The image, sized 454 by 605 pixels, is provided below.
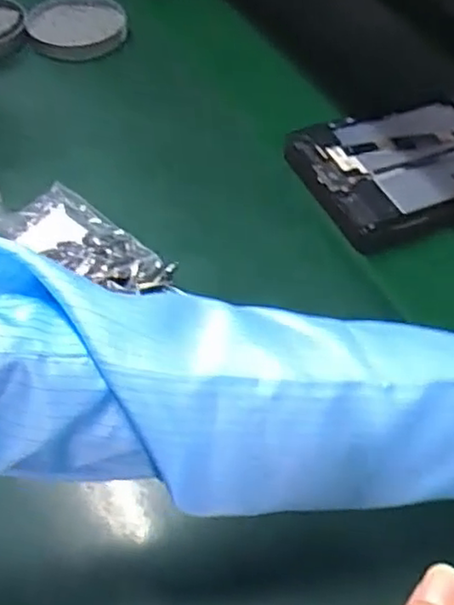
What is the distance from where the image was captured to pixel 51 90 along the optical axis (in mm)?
765

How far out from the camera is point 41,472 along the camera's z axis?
12.52 inches

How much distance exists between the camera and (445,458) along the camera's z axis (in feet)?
1.038

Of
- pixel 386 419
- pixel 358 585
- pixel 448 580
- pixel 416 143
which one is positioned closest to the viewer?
pixel 448 580

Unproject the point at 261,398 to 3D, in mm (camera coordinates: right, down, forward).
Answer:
(15, 41, 282)

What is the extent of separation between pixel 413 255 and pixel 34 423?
42.7 cm

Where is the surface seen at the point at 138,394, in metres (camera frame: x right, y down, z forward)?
(-0.036, 0.037, 0.268)

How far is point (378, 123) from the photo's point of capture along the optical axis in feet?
2.244

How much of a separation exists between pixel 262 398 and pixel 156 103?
56.3 cm

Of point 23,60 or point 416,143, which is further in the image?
point 23,60

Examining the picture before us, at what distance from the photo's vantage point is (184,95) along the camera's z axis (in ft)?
2.579

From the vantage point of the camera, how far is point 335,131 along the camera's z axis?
0.687 metres

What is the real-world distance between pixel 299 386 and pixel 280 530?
0.201m

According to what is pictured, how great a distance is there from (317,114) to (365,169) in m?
0.102

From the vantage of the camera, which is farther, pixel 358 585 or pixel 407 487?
pixel 358 585

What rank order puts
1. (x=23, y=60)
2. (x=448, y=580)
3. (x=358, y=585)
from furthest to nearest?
(x=23, y=60) > (x=358, y=585) > (x=448, y=580)

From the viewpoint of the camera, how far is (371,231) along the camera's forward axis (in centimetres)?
59.1

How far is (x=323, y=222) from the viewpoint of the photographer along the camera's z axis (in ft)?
2.032

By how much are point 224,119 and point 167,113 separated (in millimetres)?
64

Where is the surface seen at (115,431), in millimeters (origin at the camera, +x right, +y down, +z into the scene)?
(-47, 54, 280)

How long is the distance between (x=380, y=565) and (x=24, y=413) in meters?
0.269

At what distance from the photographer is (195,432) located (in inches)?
10.88

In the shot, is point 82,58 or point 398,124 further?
point 82,58
